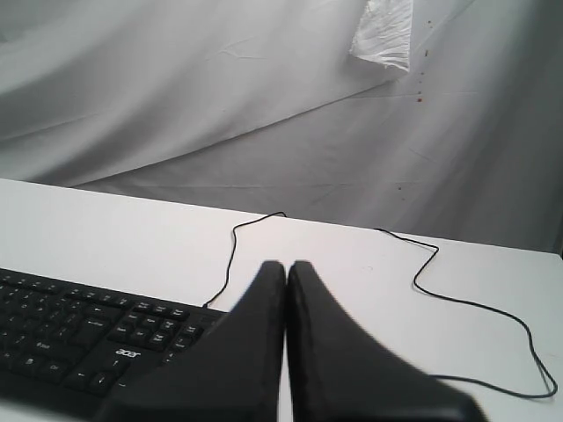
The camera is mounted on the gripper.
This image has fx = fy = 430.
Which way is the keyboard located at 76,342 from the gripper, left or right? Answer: Left
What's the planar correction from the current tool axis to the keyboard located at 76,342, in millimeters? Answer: Left by 182 millimeters, down by 189 millimeters
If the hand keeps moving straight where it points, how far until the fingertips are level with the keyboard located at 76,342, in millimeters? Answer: ~222 millimeters
